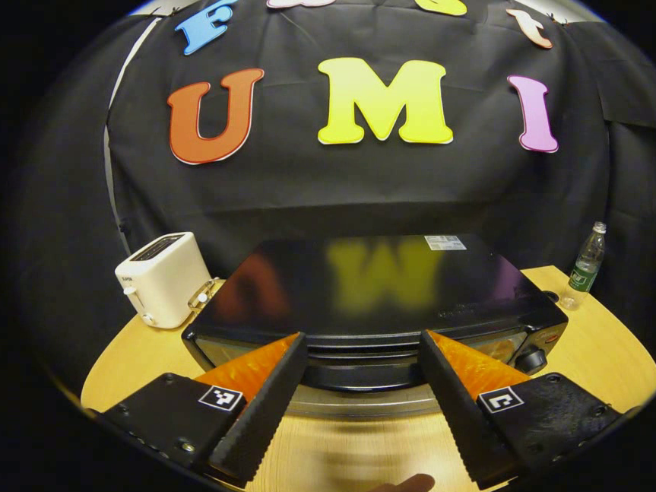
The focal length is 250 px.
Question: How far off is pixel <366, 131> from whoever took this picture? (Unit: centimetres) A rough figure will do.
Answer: 48 cm, roughly.

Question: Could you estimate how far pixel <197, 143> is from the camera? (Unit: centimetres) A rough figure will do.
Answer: I'd estimate 52 cm.

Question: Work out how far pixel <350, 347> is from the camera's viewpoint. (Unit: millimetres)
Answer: 139 mm, roughly.

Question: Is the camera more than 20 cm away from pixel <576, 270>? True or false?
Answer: true

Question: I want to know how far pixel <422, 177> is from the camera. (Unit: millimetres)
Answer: 505 mm, roughly.

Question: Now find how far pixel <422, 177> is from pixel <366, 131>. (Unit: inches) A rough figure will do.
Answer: Somewhere around 7 in.

